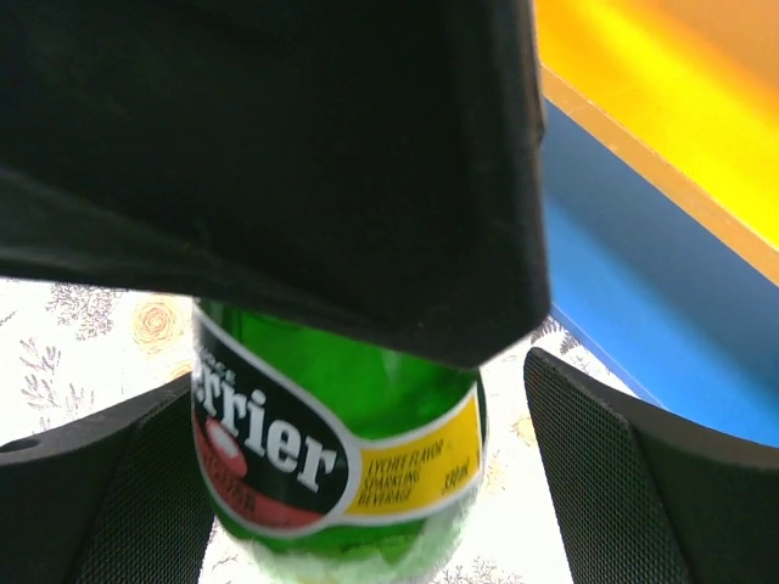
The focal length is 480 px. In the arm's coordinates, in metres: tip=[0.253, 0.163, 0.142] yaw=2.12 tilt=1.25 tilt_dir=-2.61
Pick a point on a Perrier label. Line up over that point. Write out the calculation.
Perrier label: at (338, 444)
Where the gripper would land: (374, 414)
Gap right in the picture ≈ -0.010 m
Gap up in the picture ≈ -0.031 m
Picture right, in the arm's axes = (cos(yaw), sin(yaw)) = (cos(2.12), sin(2.12)) = (-0.522, 0.853)
Picture up, in the arm's axes = (-sin(yaw), cos(yaw)) = (-0.853, -0.522)
Move = gap right × picture right + gap up × picture up = -0.010 × (-0.522, 0.853) + (-0.031) × (-0.853, -0.522) = (0.032, 0.008) m
New position = tip + move = (0.253, 0.163) + (0.032, 0.008) = (0.285, 0.171) m
Distance to move = √(0.032² + 0.008²) = 0.033 m
Lined up before moving (within 0.02 m)? 0.033 ≥ 0.02, so no
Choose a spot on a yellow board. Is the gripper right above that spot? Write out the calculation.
Yellow board: at (670, 79)
Where the gripper would land: (374, 414)
Gap right in the picture ≈ 0.106 m
Gap up in the picture ≈ 0.105 m
Picture right, in the arm's axes = (cos(yaw), sin(yaw)) = (cos(2.12), sin(2.12)) = (-0.522, 0.853)
Picture up, in the arm's axes = (-sin(yaw), cos(yaw)) = (-0.853, -0.522)
Move = gap right × picture right + gap up × picture up = 0.106 × (-0.522, 0.853) + 0.105 × (-0.853, -0.522) = (-0.145, 0.036) m
New position = tip + move = (0.253, 0.163) + (-0.145, 0.036) = (0.108, 0.199) m
Distance to move = √((-0.145)² + 0.036²) = 0.149 m
Lined up (within 0.02 m)? 0.149 ≥ 0.02, so no
